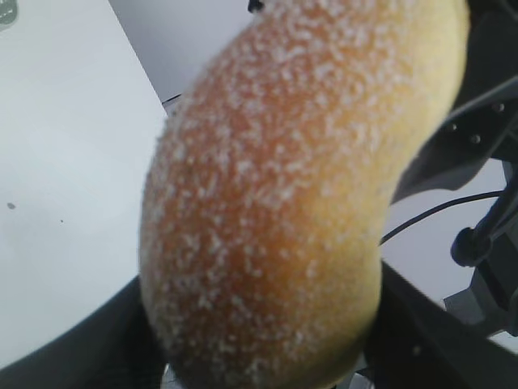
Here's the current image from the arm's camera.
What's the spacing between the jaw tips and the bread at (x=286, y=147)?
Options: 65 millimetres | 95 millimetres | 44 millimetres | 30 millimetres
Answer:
65 millimetres
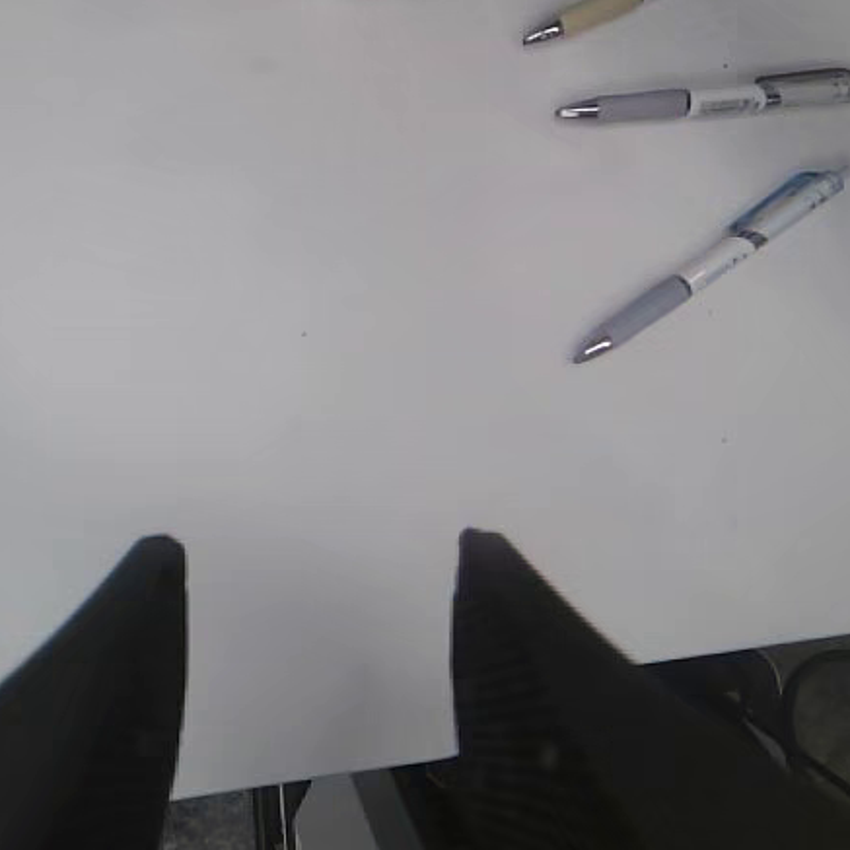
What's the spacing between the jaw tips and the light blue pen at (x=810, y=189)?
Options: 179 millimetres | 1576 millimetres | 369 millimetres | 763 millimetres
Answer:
369 millimetres
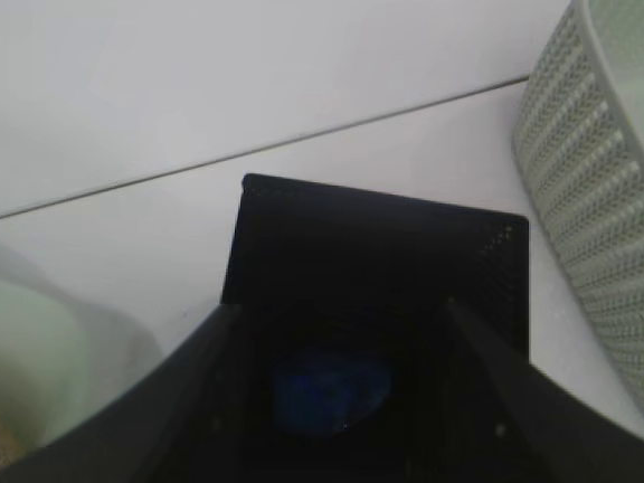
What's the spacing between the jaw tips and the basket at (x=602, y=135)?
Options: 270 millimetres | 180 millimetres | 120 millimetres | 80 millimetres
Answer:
120 millimetres
